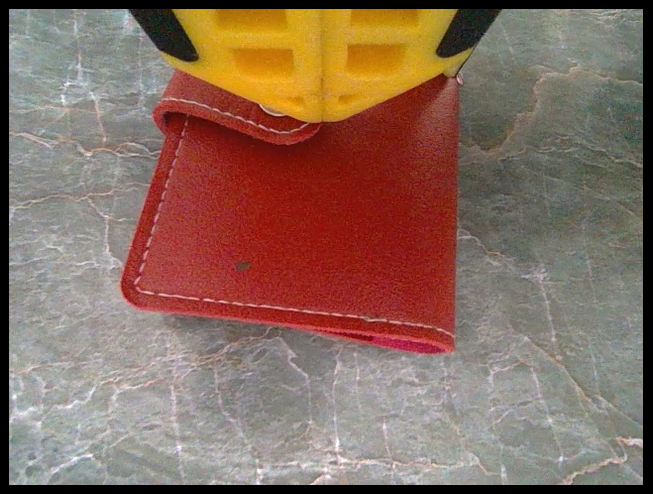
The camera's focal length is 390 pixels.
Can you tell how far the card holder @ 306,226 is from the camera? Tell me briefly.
Roughly 9.0 centimeters.

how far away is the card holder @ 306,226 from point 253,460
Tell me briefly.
About 5.5 centimeters apart.

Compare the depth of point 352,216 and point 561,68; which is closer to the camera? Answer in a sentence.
Point 352,216 is closest.

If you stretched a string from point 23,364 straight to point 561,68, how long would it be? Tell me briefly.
Close to 19.1 centimeters.

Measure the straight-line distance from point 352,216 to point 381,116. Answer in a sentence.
I'd say 3.1 centimeters.

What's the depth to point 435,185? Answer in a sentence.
I'd say 10.0 centimeters.

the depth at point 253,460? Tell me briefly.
Approximately 8.8 centimeters.

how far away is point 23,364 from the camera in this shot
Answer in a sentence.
It's roughly 8.7 centimeters from the lens.

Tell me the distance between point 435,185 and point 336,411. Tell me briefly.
~6.2 centimeters

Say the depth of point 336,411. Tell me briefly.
About 9.4 centimeters from the camera.

